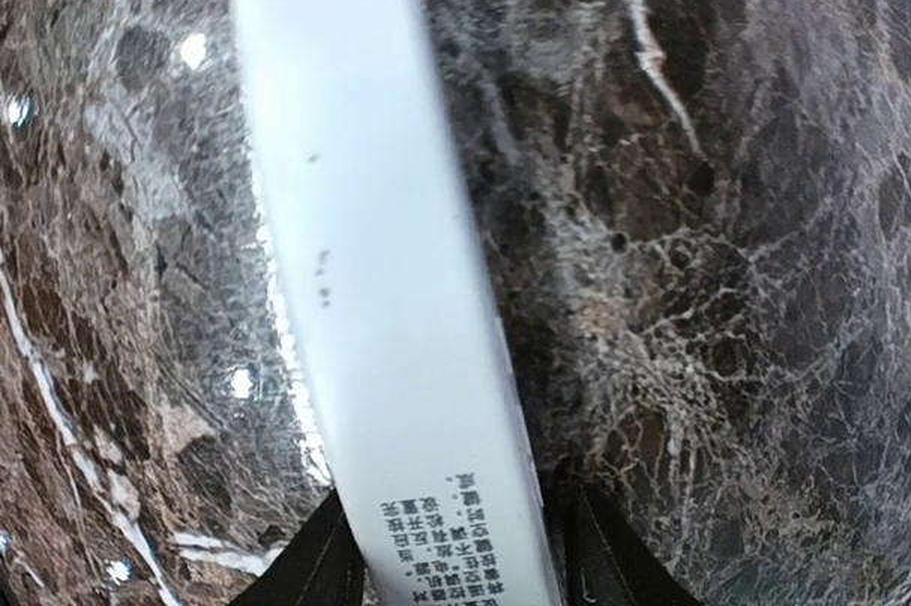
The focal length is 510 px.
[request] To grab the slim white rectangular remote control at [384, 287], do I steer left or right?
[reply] left
